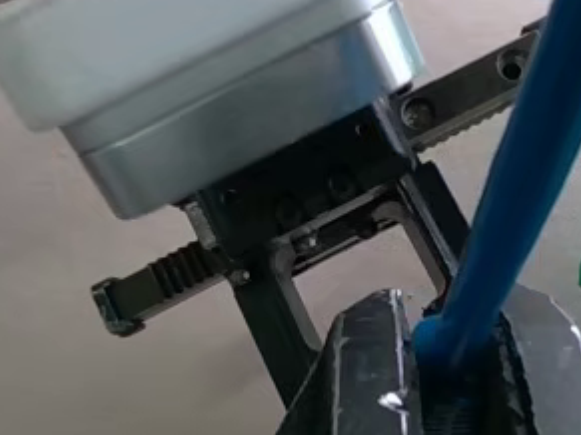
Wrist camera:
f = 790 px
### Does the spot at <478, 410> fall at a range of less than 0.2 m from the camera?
Yep

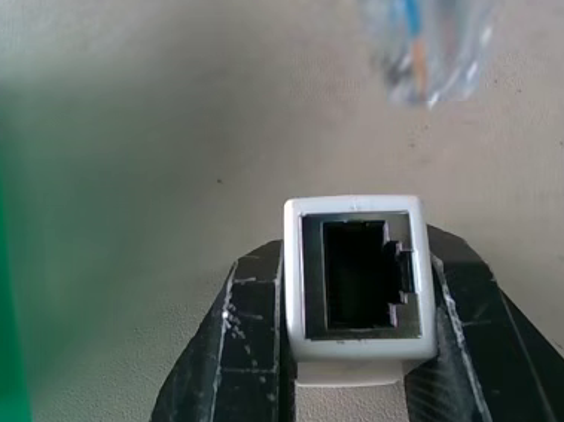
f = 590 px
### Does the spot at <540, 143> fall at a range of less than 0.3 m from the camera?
Yep

